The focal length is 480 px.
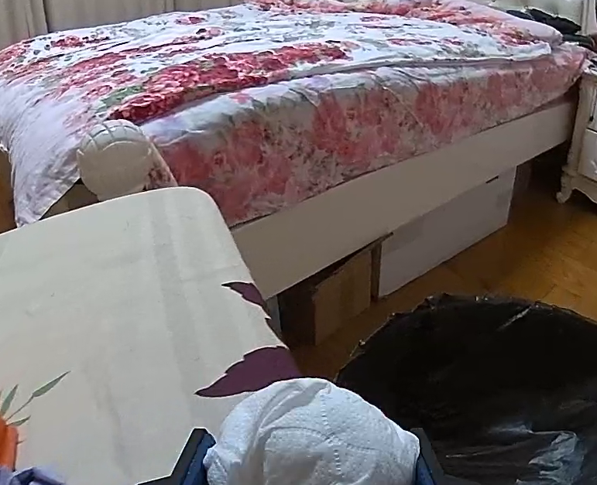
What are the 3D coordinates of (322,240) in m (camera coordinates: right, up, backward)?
(0.046, 0.003, -0.919)

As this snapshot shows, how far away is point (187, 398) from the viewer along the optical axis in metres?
0.20

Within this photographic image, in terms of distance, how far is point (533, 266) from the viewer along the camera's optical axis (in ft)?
4.41

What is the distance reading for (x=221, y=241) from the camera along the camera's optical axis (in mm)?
309

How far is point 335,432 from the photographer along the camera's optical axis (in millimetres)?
89

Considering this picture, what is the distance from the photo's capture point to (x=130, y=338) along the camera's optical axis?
0.23m

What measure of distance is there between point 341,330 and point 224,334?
931 millimetres

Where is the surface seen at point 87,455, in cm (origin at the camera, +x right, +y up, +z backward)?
(-8.8, -8.4, -16.8)

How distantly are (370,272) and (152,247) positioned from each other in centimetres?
87.9

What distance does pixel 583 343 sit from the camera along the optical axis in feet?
1.03

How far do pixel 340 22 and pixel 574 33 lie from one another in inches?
37.80

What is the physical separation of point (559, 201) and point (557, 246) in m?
0.36

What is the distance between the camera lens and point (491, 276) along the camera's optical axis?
1307 millimetres

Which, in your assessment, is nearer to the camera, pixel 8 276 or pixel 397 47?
pixel 8 276

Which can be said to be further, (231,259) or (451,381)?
(451,381)

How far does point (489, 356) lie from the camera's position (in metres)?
0.35

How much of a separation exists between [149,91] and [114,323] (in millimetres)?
500

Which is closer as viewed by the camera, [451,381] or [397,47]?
[451,381]

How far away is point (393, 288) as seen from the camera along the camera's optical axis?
1.25m

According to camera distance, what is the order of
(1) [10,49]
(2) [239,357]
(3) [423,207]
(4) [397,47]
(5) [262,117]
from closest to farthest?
(2) [239,357], (5) [262,117], (4) [397,47], (3) [423,207], (1) [10,49]

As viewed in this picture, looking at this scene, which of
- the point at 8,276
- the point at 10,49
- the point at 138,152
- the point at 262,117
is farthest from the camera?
the point at 10,49

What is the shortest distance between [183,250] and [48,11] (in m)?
2.79

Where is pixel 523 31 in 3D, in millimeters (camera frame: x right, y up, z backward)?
(707, 713, -1321)
